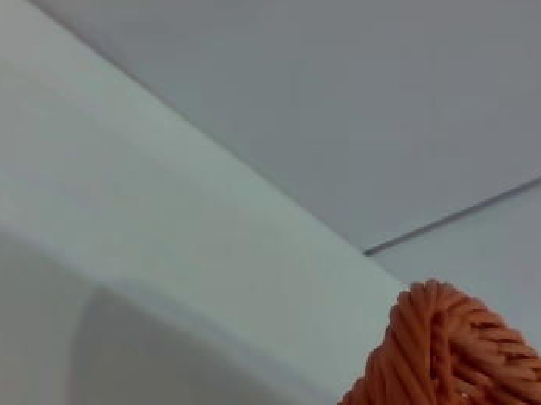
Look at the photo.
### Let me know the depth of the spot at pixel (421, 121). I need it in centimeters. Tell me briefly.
Along the camera's viewing axis, the spot at pixel (421, 121) is 40.3 cm out.

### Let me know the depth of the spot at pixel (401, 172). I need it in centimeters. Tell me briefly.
Along the camera's viewing axis, the spot at pixel (401, 172) is 43.0 cm out.

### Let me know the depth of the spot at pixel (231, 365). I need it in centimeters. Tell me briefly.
Along the camera's viewing axis, the spot at pixel (231, 365) is 33.6 cm out.

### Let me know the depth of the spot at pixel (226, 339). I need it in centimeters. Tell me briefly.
Along the camera's viewing axis, the spot at pixel (226, 339) is 34.2 cm out.

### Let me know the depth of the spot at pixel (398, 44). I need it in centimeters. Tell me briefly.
Along the camera's viewing axis, the spot at pixel (398, 44) is 36.5 cm out.

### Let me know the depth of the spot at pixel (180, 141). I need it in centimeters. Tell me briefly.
Along the camera's viewing axis, the spot at pixel (180, 141) is 37.8 cm out.

